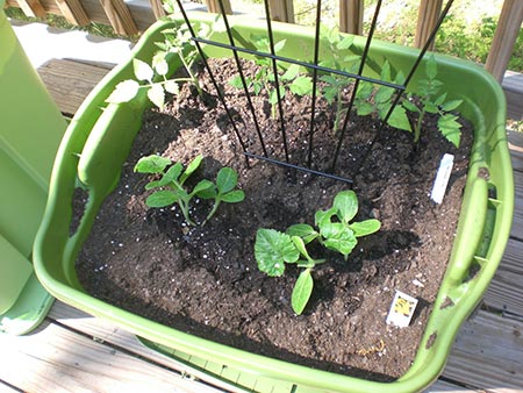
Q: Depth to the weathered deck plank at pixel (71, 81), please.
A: 144.4 cm.
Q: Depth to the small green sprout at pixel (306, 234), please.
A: 92.5 cm.
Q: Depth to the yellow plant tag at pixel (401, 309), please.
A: 88.7 cm.
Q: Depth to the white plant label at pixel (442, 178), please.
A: 94.4 cm.
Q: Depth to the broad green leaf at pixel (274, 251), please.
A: 90.9 cm.
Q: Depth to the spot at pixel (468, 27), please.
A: 145.4 cm.
